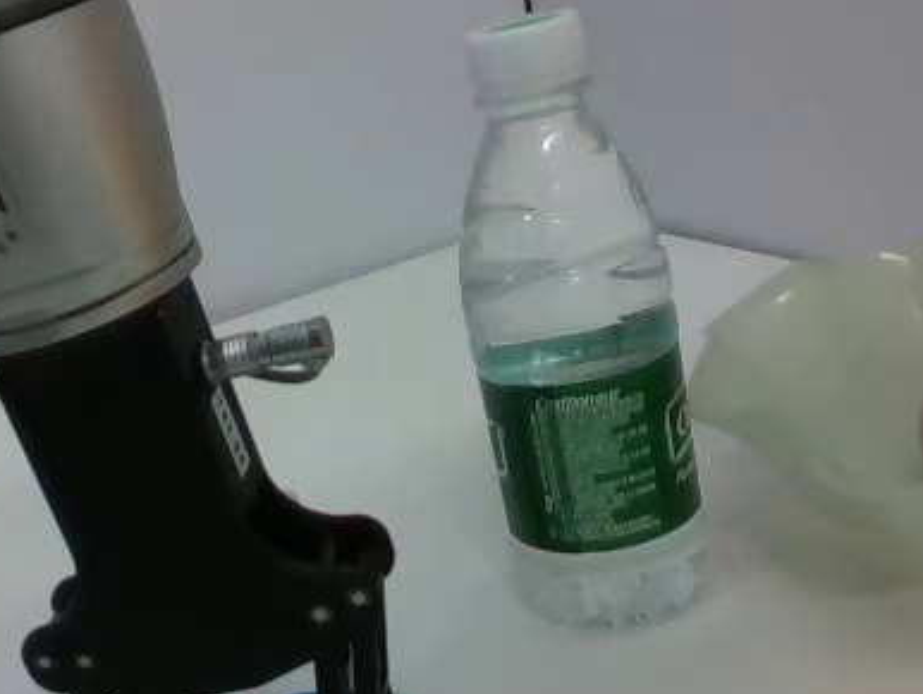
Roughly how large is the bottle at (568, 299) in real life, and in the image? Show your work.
True span ≈ 17.8 cm
Opposite edges: (522, 19), (623, 626)
Span in the image = √((623 - 522)² + (626 - 19)²) = 615 px
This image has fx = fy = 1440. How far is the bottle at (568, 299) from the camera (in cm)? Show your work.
Depth = focal length × true span / span in the image = 1440 × 17.8 / 615 = 41.7 cm
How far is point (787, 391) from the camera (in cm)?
48.6
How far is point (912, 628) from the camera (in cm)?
40.7
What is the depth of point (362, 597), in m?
0.318
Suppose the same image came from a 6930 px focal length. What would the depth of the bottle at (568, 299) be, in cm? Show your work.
Depth = focal length × true span / span in the image = 6930 × 17.8 / 615 = 200.6 cm
